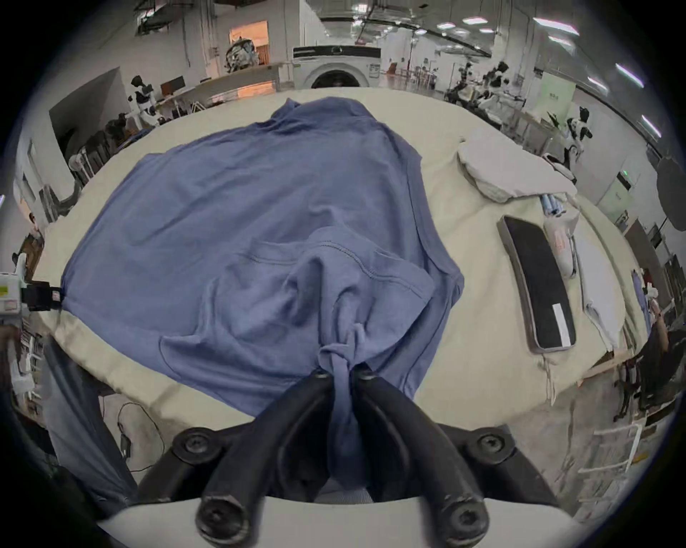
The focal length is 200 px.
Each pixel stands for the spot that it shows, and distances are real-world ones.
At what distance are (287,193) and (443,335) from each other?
0.696 ft

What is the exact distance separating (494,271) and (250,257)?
0.856ft

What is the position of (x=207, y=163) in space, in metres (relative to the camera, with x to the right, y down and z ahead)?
(-0.237, -0.195, 0.270)

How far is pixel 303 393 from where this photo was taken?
10.8cm

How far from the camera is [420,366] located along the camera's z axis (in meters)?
0.155

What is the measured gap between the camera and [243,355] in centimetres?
15.9

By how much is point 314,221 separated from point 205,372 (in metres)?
0.187

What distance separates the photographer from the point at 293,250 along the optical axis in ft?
0.714

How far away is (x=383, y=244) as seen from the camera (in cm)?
17.8

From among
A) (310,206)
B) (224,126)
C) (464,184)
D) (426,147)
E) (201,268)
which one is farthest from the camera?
(224,126)

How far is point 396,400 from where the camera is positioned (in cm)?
9.9

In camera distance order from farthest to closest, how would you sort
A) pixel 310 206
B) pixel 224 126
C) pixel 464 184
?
pixel 224 126 → pixel 464 184 → pixel 310 206

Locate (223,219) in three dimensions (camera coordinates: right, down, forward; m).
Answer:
(-0.131, -0.060, 0.194)

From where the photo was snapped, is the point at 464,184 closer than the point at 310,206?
No

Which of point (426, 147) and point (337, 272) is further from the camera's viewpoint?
point (426, 147)

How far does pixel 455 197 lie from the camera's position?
218 millimetres

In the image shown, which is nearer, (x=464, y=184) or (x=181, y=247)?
(x=181, y=247)

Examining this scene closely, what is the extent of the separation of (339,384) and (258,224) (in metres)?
0.163

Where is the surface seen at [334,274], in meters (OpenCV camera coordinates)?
(-0.007, 0.001, 0.178)

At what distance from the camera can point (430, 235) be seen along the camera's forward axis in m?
0.180

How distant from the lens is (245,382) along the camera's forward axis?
155 mm

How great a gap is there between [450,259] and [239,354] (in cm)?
21.0

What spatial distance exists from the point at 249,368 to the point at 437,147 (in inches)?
16.56
